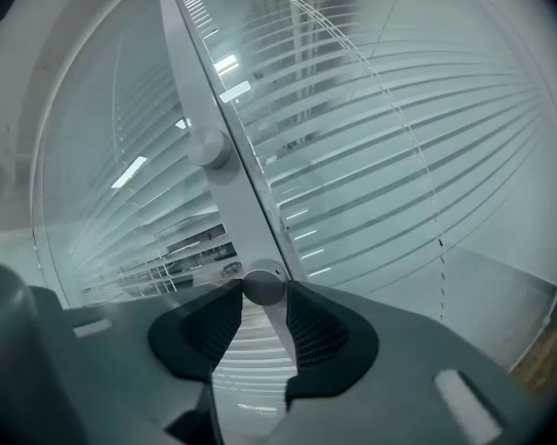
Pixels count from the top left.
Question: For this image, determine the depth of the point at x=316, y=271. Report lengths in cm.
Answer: Approx. 14.8cm

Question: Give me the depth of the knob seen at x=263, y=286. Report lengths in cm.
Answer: Approx. 10.7cm

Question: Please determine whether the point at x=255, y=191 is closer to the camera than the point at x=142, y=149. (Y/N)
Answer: Y

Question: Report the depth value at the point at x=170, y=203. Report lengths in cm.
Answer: Approx. 15.0cm

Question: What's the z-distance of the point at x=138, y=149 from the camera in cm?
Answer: Approx. 14.0cm

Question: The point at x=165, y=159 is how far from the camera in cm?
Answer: Approx. 13.7cm

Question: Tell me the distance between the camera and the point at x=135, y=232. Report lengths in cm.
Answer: Approx. 17.0cm

